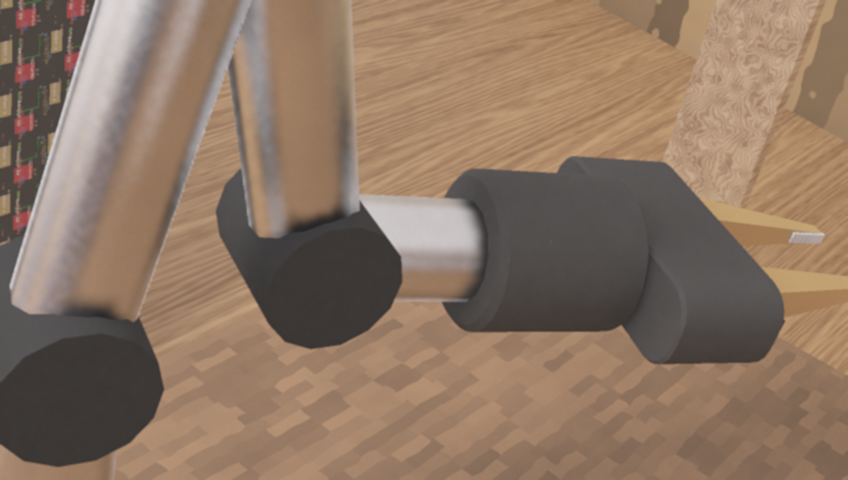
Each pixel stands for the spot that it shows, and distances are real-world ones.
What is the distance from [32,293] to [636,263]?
24.3 cm

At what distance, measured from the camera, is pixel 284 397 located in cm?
67.5

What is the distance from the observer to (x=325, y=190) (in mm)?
429

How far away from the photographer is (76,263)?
0.378 m

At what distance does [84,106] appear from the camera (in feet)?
1.186

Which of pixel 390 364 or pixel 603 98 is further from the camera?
pixel 603 98

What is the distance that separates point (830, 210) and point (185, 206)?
151.8cm

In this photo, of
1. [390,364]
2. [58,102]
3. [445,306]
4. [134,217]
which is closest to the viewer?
[134,217]

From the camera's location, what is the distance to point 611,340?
0.785m

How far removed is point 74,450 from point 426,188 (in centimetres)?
215.8

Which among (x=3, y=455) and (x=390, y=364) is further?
(x=390, y=364)

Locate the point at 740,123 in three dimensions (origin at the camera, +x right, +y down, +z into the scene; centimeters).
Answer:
(52.9, -19.5, 200.2)

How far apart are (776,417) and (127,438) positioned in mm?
467

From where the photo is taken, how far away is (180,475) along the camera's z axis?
0.609 meters

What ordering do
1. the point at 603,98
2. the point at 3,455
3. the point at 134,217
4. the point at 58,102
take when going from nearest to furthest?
the point at 134,217, the point at 3,455, the point at 58,102, the point at 603,98

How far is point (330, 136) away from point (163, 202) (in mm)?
66

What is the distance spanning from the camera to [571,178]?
51.1 centimetres

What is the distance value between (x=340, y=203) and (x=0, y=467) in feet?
0.505

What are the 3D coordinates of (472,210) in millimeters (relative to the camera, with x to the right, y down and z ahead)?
(20, -12, 492)

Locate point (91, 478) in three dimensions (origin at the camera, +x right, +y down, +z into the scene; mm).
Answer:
(-119, 86, 431)

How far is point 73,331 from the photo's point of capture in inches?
15.01

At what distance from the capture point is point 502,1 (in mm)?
3619

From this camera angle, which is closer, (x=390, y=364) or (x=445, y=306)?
(x=445, y=306)
